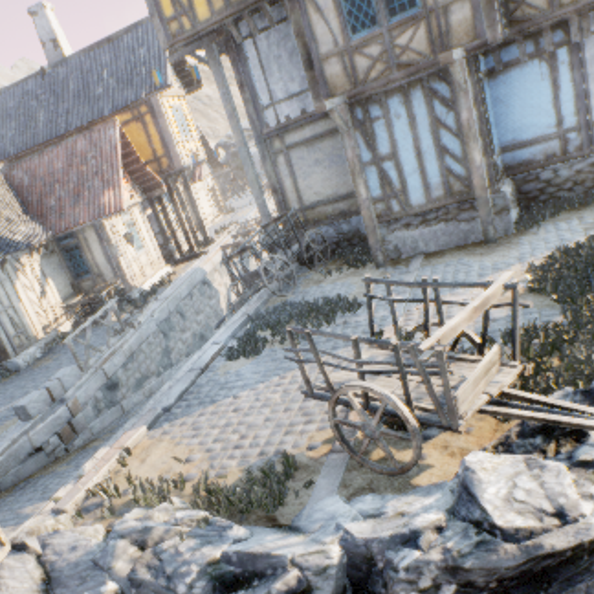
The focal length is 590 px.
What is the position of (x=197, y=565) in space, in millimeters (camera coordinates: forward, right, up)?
(5770, -1057, -2848)

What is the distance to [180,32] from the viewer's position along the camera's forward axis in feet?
56.0

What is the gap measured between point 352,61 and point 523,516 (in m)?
11.8

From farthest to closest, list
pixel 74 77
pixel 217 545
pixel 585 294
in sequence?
pixel 74 77 > pixel 585 294 > pixel 217 545

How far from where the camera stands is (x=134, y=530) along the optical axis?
249 inches

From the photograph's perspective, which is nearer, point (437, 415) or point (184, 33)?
point (437, 415)

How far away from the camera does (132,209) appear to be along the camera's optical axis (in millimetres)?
24542

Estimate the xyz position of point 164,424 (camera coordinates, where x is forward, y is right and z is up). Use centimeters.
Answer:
(1008, -239, -230)

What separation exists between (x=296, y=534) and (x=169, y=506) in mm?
1762

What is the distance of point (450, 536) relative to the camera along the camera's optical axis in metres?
5.13

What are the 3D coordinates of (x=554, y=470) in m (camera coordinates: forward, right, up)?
(5.42, 2.31, -1.61)

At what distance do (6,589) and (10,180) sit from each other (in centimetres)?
2054

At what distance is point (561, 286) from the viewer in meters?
10.0

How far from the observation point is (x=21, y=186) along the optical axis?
23112mm

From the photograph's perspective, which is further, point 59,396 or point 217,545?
point 59,396

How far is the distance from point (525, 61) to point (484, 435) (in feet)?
35.7

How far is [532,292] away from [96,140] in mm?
17676

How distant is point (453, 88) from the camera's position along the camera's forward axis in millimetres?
14093

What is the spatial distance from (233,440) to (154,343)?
10627 millimetres

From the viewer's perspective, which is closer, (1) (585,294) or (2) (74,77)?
(1) (585,294)

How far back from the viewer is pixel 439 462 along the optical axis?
21.8 ft

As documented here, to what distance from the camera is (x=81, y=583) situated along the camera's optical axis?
19.9 ft

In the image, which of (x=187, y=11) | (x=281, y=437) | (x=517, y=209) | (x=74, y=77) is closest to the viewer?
(x=281, y=437)
